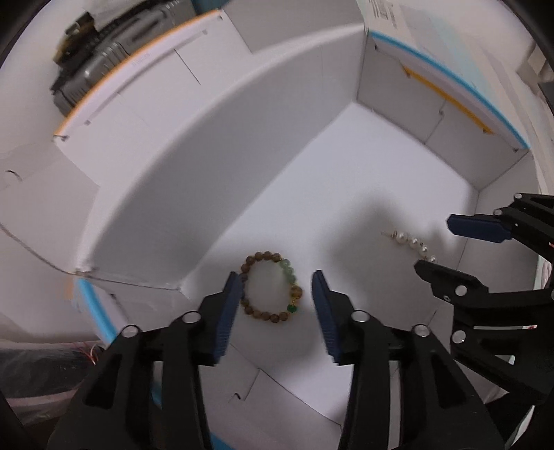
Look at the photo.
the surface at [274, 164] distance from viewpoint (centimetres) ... 20.2
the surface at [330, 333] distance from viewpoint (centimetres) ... 7.6
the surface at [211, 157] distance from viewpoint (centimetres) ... 13.1
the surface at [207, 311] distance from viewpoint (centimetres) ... 8.4
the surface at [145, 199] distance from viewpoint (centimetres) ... 10.6
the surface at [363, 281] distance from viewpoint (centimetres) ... 18.0
